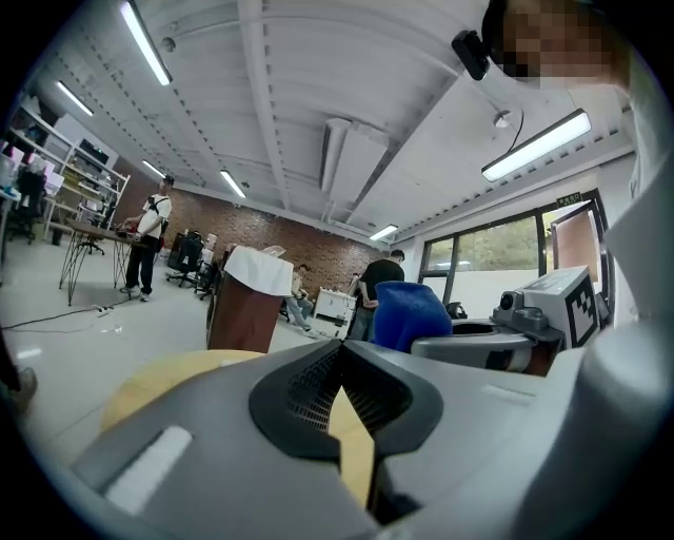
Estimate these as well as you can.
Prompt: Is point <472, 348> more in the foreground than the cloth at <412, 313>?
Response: yes

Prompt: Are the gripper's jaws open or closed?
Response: The tips look to be together or nearly so, with a gap between the jaws nearer the camera.

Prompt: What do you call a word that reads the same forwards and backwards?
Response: It is called a palindrome.

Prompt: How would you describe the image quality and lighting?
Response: Brightly lit, wide fisheye view, slightly soft

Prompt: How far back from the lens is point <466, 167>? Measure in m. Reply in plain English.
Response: The depth is 1.59 metres.

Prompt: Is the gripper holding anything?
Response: No, nothing can be seen held between the jaws.

